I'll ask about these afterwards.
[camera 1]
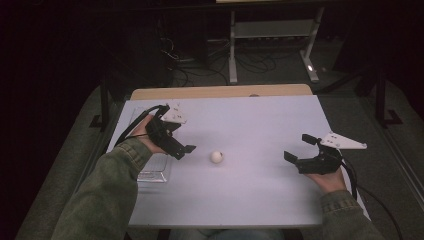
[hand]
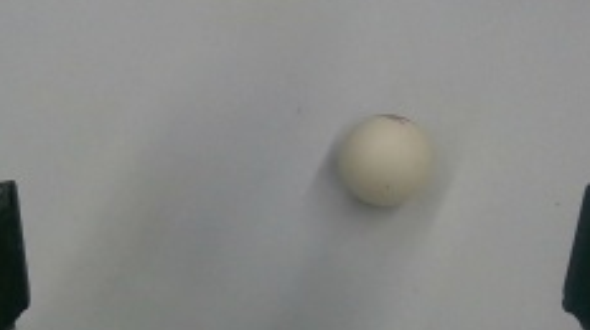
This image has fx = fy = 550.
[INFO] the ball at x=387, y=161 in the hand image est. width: 4.1 cm
